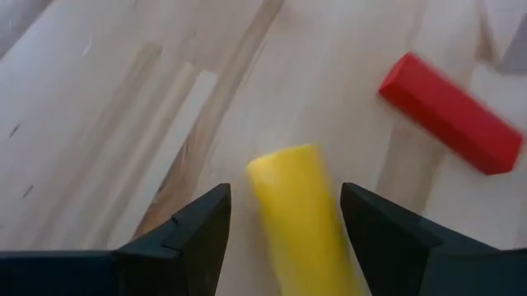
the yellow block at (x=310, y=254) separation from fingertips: 2cm
